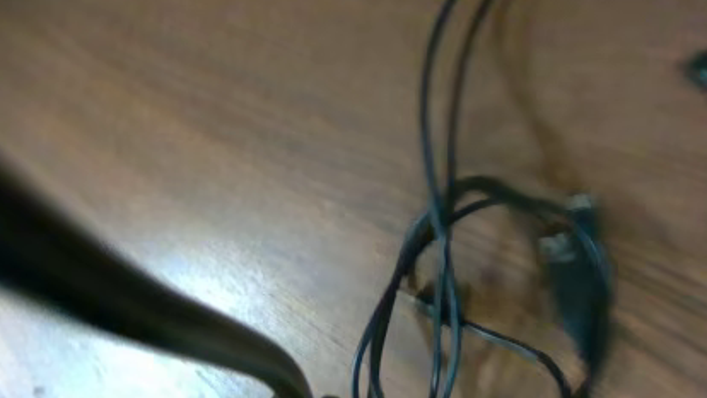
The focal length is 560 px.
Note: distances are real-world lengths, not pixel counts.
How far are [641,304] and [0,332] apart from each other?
0.469 metres

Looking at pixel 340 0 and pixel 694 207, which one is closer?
pixel 694 207

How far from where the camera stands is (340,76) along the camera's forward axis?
279mm

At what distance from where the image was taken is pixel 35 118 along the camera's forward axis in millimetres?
426

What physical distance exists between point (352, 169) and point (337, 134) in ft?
0.068

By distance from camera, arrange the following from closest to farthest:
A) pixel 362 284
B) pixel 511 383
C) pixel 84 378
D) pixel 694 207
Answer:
pixel 694 207 → pixel 511 383 → pixel 362 284 → pixel 84 378

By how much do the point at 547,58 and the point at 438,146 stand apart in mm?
56

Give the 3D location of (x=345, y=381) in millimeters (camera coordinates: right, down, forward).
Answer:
(-4, 89, 267)

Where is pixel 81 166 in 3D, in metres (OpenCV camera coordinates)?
(-0.199, -0.024, 0.391)

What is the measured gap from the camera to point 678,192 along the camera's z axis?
20.3 cm

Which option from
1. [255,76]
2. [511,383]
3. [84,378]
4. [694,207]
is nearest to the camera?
[694,207]

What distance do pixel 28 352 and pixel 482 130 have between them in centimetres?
38.8

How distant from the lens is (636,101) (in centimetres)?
21.2

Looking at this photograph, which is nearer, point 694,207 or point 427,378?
point 694,207

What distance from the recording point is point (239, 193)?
12.17 inches

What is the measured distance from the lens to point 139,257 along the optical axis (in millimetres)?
351

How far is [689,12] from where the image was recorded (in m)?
0.206

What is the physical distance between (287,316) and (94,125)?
0.213 meters

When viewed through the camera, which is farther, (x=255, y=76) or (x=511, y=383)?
(x=255, y=76)

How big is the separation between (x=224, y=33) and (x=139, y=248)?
0.147 meters

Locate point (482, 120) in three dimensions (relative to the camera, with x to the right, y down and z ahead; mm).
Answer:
(54, -33, 241)

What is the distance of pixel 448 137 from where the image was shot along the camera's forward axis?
9.77 inches

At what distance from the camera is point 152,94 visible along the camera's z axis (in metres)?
0.353
